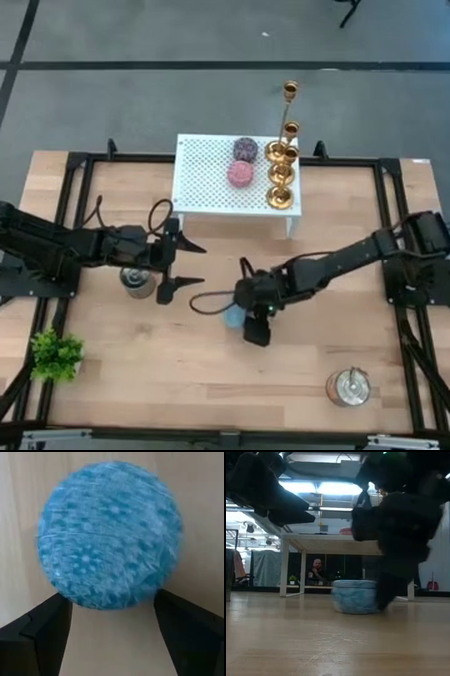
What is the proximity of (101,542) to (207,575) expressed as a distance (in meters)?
0.062

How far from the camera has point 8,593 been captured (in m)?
0.128

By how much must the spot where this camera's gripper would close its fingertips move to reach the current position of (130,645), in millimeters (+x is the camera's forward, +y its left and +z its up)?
(2, -7, -27)

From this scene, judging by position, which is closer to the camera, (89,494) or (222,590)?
(89,494)

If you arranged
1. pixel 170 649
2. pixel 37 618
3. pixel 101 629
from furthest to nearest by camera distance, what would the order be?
pixel 101 629, pixel 170 649, pixel 37 618

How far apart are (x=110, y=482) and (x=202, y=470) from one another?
59mm

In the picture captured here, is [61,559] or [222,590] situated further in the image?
[222,590]

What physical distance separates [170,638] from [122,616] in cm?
3.0

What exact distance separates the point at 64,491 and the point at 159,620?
0.241ft

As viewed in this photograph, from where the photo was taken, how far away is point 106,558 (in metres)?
0.072

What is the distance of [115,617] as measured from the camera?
113 mm

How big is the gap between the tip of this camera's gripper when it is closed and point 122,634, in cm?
2.1

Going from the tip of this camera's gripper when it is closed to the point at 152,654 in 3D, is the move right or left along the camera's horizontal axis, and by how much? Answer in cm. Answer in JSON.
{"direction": "right", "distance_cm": 1.9}

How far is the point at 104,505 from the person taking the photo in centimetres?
7.2

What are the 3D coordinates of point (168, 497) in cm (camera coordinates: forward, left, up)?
(7.4, -2.0, 2.4)

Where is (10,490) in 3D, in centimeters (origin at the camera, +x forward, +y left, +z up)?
(12.8, 6.7, 4.8)

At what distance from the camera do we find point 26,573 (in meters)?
0.125

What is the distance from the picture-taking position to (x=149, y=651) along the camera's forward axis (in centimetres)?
10.9

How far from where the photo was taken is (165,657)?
0.353ft

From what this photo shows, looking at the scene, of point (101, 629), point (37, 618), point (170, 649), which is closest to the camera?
point (37, 618)

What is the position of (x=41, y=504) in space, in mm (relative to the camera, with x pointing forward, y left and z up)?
(123, 44, 37)

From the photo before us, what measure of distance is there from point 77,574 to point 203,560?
66mm

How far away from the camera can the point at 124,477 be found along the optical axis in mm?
73

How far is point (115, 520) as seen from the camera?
7.2 centimetres

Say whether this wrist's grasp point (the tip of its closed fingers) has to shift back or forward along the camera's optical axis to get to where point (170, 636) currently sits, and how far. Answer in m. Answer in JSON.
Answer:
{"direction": "back", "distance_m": 0.020}

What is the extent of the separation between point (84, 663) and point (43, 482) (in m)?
0.113

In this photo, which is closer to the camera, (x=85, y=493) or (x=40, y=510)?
(x=85, y=493)
